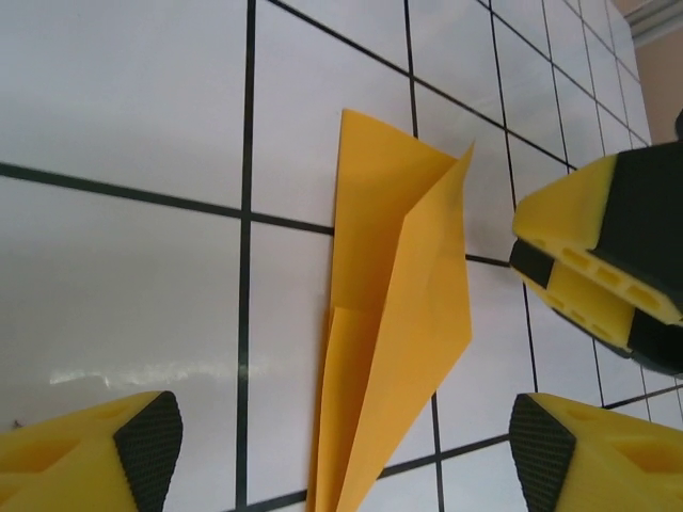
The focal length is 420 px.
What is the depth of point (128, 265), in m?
0.13
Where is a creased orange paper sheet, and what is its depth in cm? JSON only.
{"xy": [399, 333], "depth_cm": 17.4}
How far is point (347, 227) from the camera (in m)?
0.19
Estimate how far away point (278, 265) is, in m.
0.16
